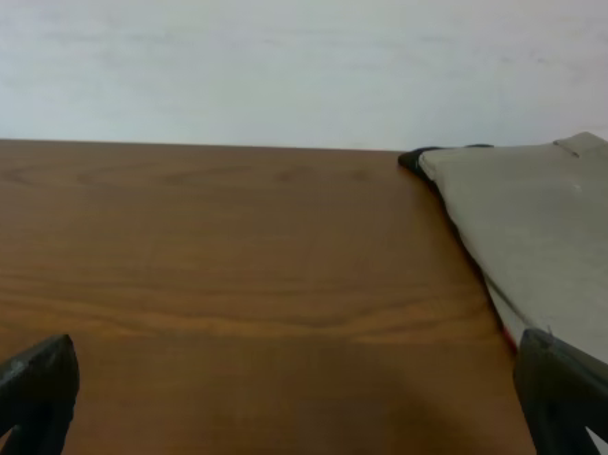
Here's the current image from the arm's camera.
### Are my fingertips within 500 millimetres of the grey cloth @ column 600, row 241? Reply YES or NO.
YES

